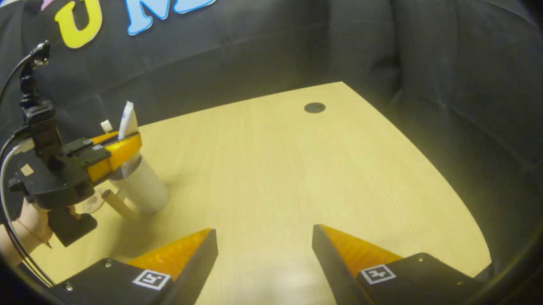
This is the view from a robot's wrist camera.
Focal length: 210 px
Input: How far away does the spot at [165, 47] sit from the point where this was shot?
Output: 0.531 meters
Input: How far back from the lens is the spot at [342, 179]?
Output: 0.321 meters
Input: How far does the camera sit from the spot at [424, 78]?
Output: 0.418 meters
